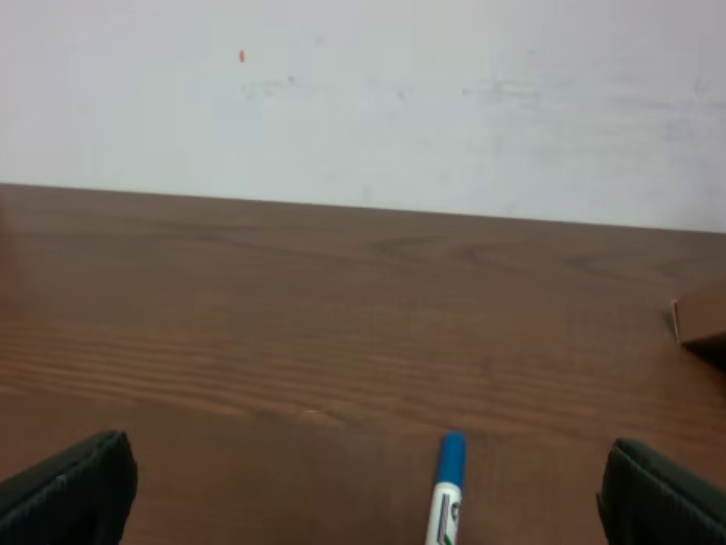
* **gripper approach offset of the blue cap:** 6.4 inches
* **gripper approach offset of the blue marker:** 4.7 inches
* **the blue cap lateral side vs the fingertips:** Right
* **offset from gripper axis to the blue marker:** 1.7 inches right, then 5.8 inches down
